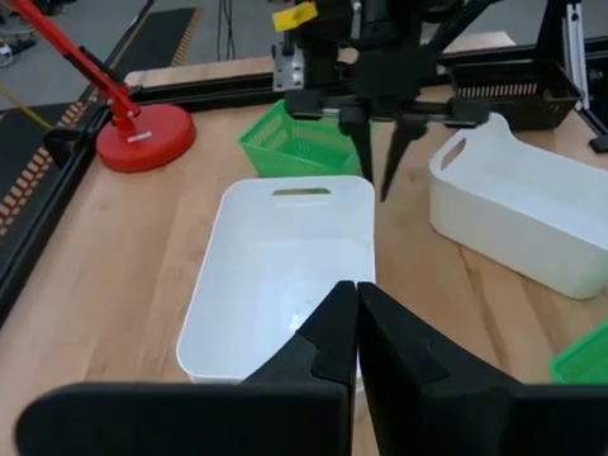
the white basket located at (555, 191) side relative to gripper (left/right): right
fingertip plane to the white basket located at (555, 191): 13.7 in
